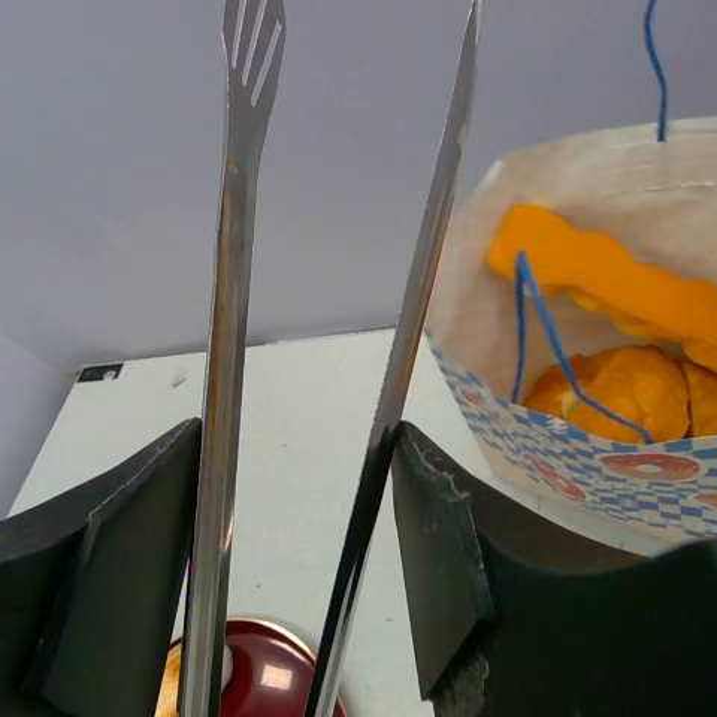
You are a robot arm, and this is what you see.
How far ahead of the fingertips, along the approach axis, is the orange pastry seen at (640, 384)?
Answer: 18.5 centimeters
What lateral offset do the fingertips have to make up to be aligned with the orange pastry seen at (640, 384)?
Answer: 24.2 centimeters to the right
